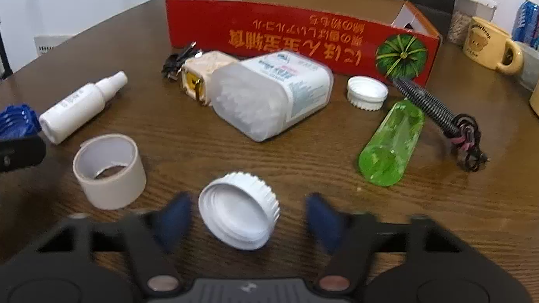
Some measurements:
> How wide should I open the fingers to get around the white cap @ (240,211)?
4.2 centimetres.
